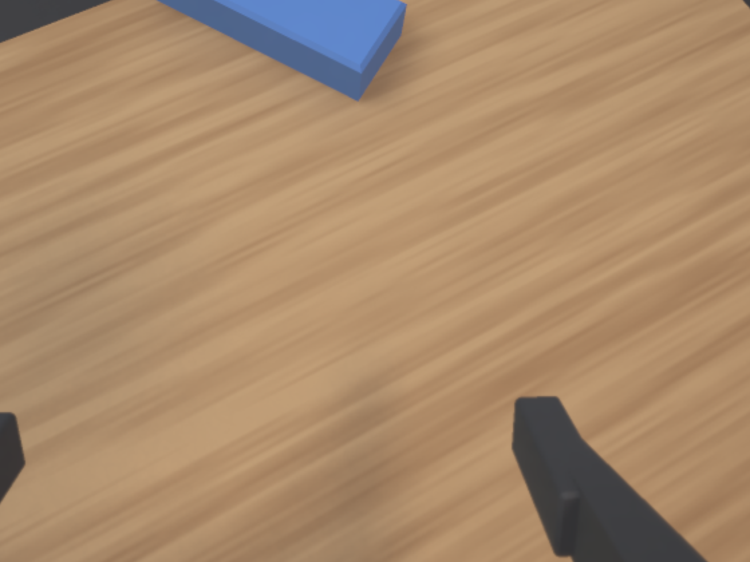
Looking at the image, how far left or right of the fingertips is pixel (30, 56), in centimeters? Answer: 8.3 cm to the left
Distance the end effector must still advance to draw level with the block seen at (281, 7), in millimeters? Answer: 138 mm
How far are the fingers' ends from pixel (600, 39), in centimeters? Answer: 18.9 cm
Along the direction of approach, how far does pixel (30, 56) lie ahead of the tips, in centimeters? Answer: 14.5 cm
